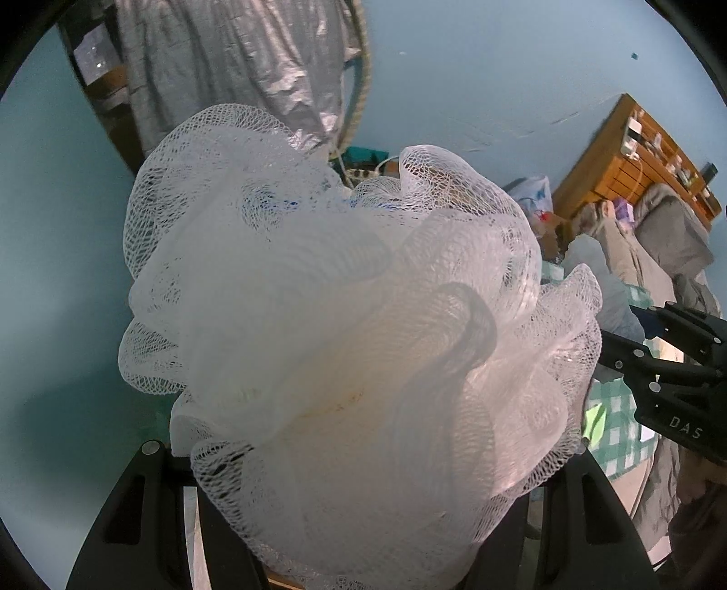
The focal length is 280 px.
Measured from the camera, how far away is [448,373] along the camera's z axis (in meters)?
0.06

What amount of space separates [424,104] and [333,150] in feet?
1.53

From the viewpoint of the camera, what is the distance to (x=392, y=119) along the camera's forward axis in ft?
3.52

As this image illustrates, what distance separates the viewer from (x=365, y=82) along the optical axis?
0.85m

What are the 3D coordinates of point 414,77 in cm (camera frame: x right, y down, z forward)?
(21.9, -93.5, 84.4)

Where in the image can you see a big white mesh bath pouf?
(345, 336)

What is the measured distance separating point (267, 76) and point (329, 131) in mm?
191

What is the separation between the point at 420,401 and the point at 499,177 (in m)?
1.55

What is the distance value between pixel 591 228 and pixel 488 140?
62.9cm

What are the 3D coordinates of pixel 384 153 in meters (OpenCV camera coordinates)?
(0.117, -0.783, 1.277)

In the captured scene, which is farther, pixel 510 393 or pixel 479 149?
pixel 479 149

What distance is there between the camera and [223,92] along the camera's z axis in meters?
0.28

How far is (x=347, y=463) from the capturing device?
6.1 cm

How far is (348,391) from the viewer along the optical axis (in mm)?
62

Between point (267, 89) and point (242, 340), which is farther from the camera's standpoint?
point (267, 89)

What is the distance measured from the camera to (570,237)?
1.04 metres

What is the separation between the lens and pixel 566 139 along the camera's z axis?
0.87 meters

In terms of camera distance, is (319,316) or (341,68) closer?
(319,316)
